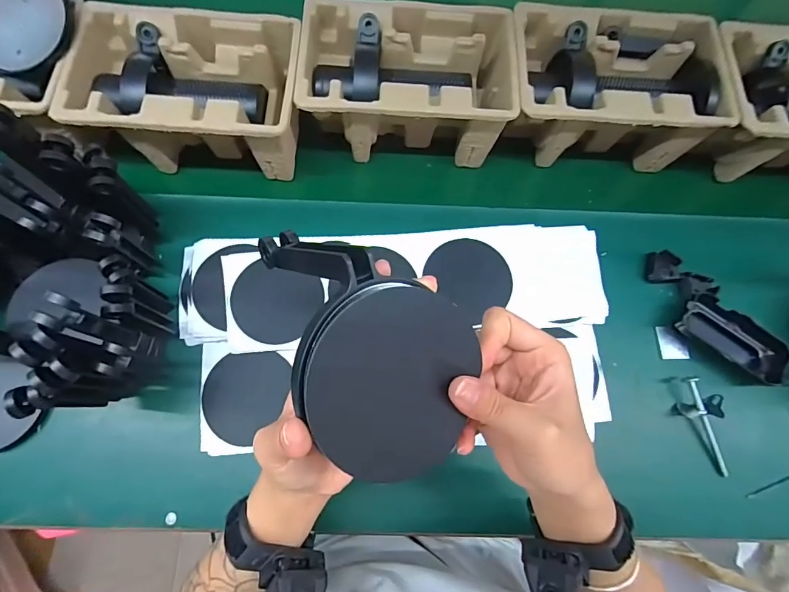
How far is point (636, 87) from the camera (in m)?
0.431
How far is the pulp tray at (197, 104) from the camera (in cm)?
46.3
